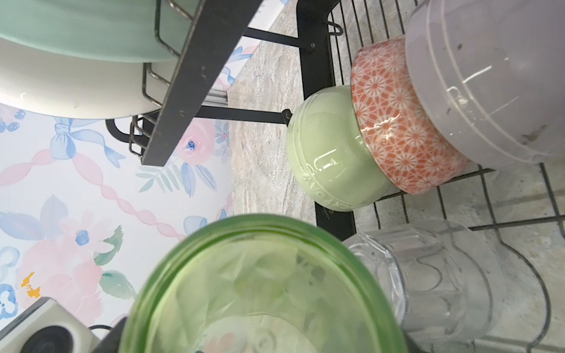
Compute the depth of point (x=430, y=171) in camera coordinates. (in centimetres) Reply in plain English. The camera is 21.1 centimeters from point (x=430, y=171).
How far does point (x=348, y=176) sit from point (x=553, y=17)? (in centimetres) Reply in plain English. Somewhere around 15.0 centimeters.
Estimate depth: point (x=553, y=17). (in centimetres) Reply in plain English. Roughly 13.9 centimeters from the viewpoint.
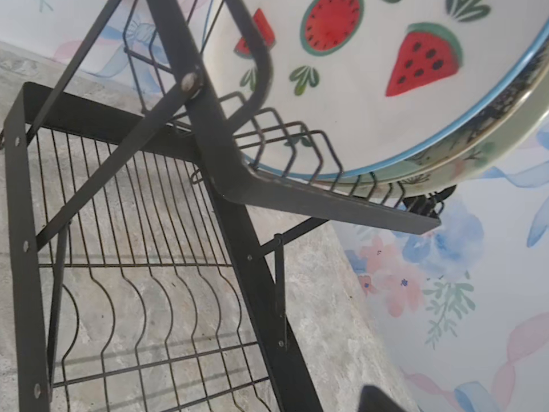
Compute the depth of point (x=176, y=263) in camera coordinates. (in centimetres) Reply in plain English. The camera is 41.3 centimeters from point (x=176, y=263).
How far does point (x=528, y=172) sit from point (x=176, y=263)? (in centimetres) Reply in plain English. Somewhere around 60.3 centimeters.
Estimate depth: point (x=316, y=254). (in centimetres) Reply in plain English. Roughly 73.6 centimeters from the viewpoint.
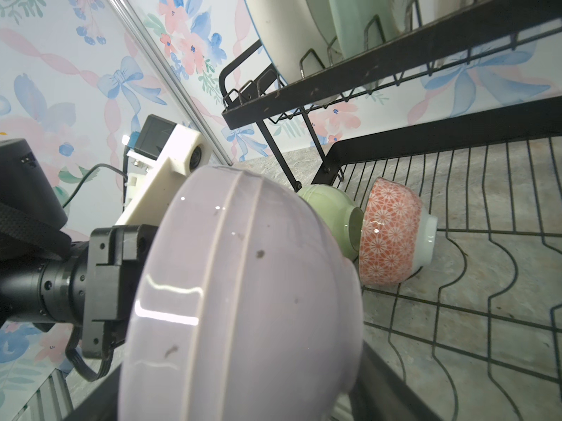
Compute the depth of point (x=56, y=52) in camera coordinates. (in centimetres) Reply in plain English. The camera is 48.7 centimeters from point (x=56, y=52).
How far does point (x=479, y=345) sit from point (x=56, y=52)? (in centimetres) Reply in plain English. Somewhere around 87.4 centimeters.
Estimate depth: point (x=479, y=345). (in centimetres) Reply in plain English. Roughly 23.7 centimeters from the viewpoint.
